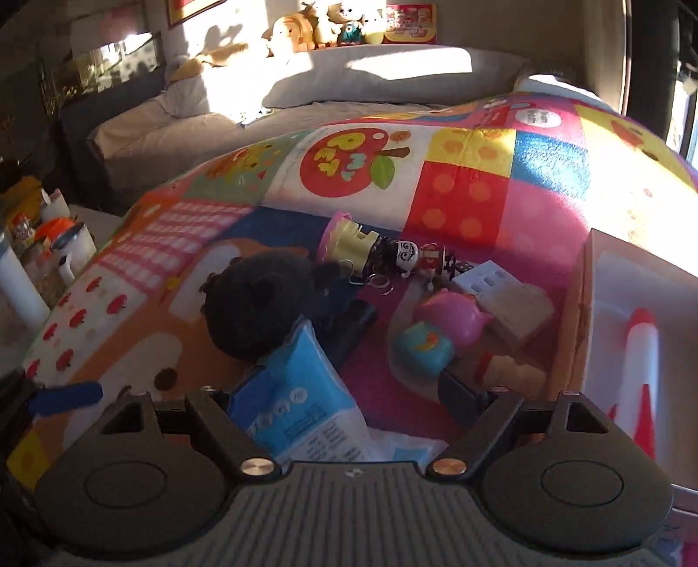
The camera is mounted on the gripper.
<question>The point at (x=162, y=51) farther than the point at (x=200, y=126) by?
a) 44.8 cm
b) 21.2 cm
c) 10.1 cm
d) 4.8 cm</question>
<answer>a</answer>
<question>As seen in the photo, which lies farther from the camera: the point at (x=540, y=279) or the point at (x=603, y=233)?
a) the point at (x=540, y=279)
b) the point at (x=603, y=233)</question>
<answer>a</answer>
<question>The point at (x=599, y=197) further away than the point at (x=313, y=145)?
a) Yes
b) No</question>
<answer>b</answer>
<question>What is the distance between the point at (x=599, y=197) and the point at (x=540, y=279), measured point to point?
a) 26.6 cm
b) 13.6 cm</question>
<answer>b</answer>
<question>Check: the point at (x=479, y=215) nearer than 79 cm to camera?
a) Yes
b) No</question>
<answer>a</answer>
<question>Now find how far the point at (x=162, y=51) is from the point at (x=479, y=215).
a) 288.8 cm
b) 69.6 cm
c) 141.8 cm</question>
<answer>a</answer>
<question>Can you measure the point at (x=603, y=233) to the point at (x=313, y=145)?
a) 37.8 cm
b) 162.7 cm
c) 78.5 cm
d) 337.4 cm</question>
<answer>a</answer>
